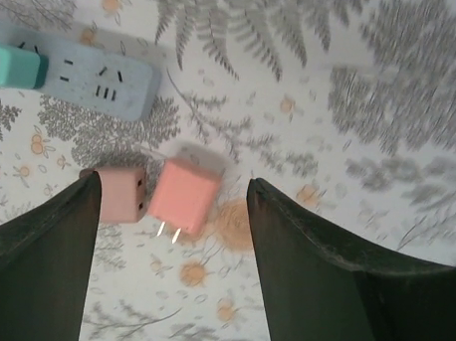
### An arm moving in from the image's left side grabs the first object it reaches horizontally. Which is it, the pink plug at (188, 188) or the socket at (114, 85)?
the socket

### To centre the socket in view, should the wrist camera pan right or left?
left

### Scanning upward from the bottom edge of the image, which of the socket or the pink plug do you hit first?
the pink plug

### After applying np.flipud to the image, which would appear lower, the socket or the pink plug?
the socket

